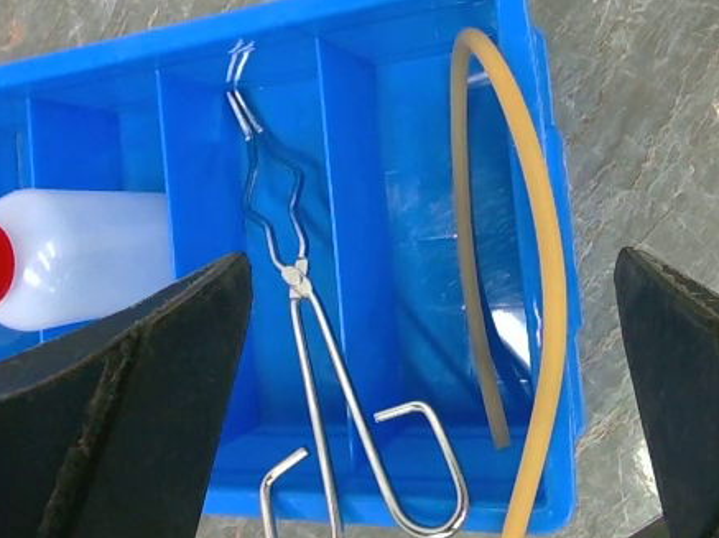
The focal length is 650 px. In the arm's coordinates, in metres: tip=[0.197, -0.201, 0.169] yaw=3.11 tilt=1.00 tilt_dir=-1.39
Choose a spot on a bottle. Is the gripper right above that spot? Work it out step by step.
Bottle: at (53, 257)
Where the gripper would land: (544, 253)
Offset right in the picture ~ -0.178 m
Offset up in the picture ~ 0.000 m
Picture right, in the arm's axes = (cos(yaw), sin(yaw)) = (cos(3.11), sin(3.11)) = (-1.000, 0.032)
Picture up, in the arm's axes = (-sin(yaw), cos(yaw)) = (-0.032, -1.000)
Move = offset right * picture right + offset up * picture up = -0.178 * (-1.000, 0.032) + 0.000 * (-0.032, -1.000) = (0.178, -0.006) m
Goal = tip + move = (0.197, -0.201) + (0.178, -0.006) = (0.375, -0.207) m
Length of the move = sqrt(0.178**2 + (-0.006)**2) = 0.178 m
Lined up (within 0.02 m)? 0.178 >= 0.02, so no
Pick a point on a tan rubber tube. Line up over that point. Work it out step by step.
Tan rubber tube: at (473, 43)
Where the gripper would land: (544, 253)
Offset right in the picture ~ -0.010 m
Offset up in the picture ~ 0.076 m
Picture right, in the arm's axes = (cos(yaw), sin(yaw)) = (cos(3.11), sin(3.11)) = (-1.000, 0.032)
Picture up, in the arm's axes = (-sin(yaw), cos(yaw)) = (-0.032, -1.000)
Move = offset right * picture right + offset up * picture up = -0.010 * (-1.000, 0.032) + 0.076 * (-0.032, -1.000) = (0.008, -0.076) m
Goal = tip + move = (0.197, -0.201) + (0.008, -0.076) = (0.205, -0.277) m
Length of the move = sqrt(0.008**2 + (-0.076)**2) = 0.076 m
Lined up before moving (within 0.02 m)? 0.076 >= 0.02, so no
